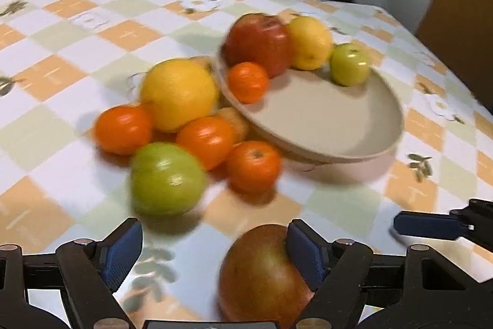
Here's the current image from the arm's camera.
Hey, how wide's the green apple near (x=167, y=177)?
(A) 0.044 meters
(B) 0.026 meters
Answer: (A) 0.044 meters
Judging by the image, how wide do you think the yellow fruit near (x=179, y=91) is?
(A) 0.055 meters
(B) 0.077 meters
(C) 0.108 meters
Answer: (A) 0.055 meters
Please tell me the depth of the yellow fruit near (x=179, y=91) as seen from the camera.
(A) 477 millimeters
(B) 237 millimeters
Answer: (B) 237 millimeters
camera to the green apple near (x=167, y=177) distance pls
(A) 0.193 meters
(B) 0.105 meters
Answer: (A) 0.193 meters
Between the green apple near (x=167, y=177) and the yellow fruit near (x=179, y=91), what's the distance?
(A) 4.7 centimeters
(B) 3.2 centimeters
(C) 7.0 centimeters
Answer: (C) 7.0 centimeters
